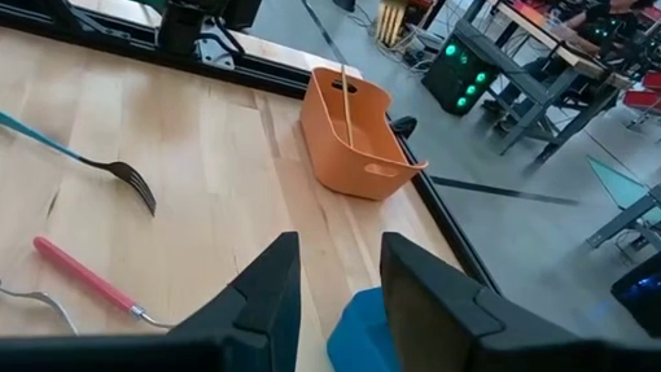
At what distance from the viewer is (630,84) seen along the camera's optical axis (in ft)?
10.995

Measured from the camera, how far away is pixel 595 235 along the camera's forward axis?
3.015 meters

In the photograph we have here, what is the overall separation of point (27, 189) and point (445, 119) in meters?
3.392

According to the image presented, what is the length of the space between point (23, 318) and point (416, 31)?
444.8 cm

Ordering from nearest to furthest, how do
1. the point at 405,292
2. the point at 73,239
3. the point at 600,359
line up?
the point at 600,359 < the point at 405,292 < the point at 73,239

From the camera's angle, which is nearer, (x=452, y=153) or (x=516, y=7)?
(x=452, y=153)

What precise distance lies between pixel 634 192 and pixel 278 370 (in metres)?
4.841

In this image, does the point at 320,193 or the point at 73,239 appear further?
the point at 320,193

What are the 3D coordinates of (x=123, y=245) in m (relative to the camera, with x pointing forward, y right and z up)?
(0.358, -0.183, -0.053)

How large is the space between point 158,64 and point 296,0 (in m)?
3.783

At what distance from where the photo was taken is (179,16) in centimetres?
55.9

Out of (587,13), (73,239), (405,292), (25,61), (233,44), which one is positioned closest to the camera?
(405,292)

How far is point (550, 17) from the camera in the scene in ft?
11.572

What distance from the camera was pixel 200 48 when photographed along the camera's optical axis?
62.7 centimetres

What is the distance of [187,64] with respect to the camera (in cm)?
60.1

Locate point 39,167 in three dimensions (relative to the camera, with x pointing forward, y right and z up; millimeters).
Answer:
(373, -273, 17)

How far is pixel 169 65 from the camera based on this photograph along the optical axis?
23.33 inches

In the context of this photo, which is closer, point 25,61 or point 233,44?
point 25,61

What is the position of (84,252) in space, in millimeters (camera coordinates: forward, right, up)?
(336, -206, -55)

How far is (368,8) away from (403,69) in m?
1.250

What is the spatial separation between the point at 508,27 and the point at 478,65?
2.584 feet

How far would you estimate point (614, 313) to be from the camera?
2.465 metres

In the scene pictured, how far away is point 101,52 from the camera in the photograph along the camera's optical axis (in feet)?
1.790
